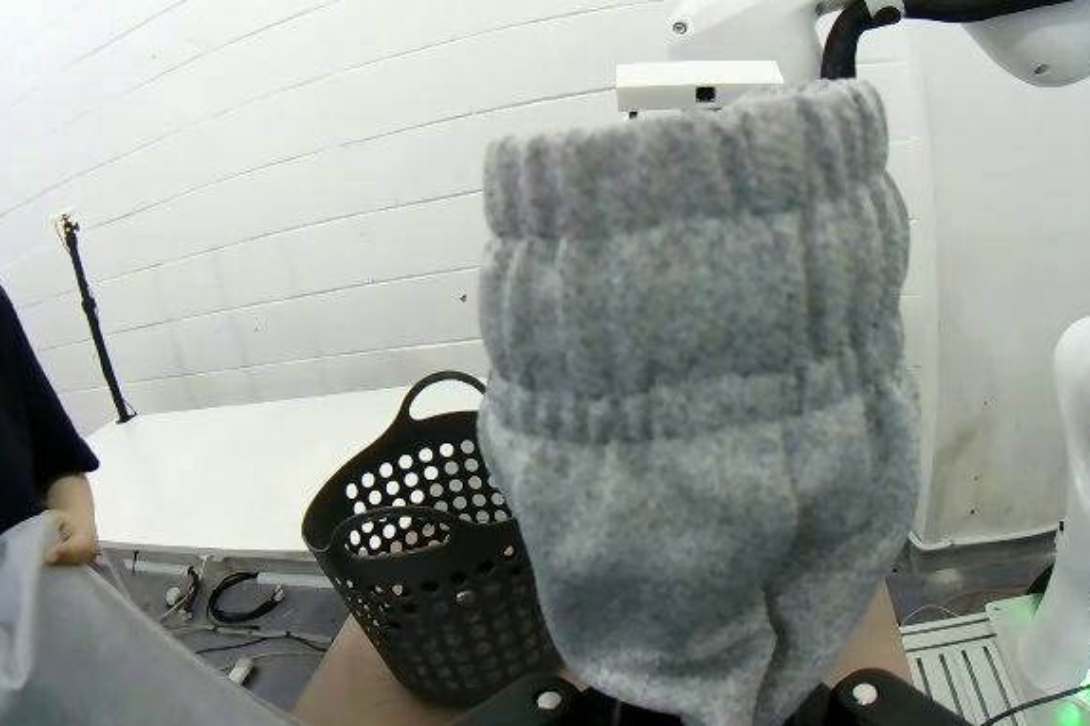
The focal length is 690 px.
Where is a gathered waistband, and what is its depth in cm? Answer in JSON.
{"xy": [704, 268], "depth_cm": 7.0}
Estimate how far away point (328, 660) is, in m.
0.65
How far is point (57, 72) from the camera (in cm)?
159.7
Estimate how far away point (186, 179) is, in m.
1.72
